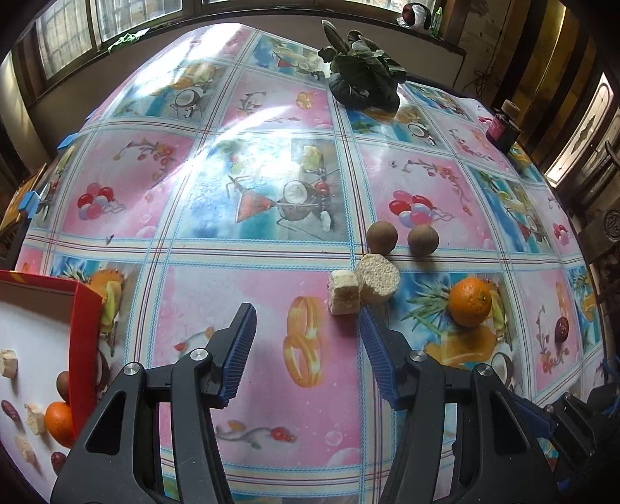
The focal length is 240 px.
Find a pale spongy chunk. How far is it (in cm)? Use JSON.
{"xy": [378, 275], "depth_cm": 13.7}
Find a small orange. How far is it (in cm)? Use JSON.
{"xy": [470, 296], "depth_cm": 12.5}
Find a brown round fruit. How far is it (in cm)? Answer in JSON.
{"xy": [422, 239], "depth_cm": 15.2}
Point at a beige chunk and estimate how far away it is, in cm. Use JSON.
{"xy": [343, 287], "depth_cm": 12.4}
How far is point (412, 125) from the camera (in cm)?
26.9
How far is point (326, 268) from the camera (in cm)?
15.5
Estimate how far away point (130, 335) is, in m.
0.12
